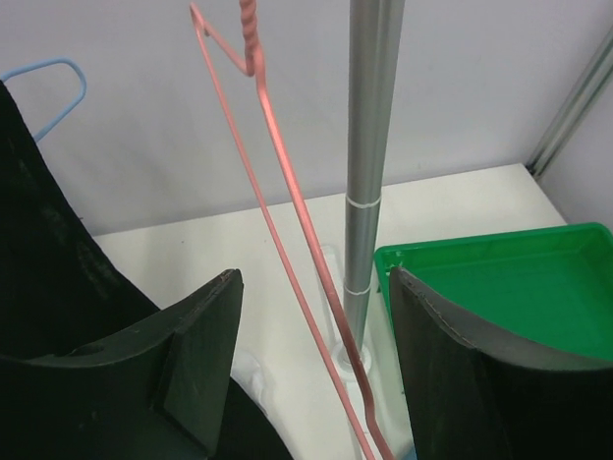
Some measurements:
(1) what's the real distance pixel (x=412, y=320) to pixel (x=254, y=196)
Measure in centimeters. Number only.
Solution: 59.2
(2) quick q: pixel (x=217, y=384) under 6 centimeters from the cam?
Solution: No.
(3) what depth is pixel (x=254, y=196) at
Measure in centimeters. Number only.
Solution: 68.6
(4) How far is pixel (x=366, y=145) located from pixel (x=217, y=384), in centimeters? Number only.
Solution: 12.7
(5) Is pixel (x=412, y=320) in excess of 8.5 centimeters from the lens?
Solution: Yes.
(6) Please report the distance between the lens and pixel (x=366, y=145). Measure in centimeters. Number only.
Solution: 18.7
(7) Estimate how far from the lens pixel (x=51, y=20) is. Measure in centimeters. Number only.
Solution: 40.5
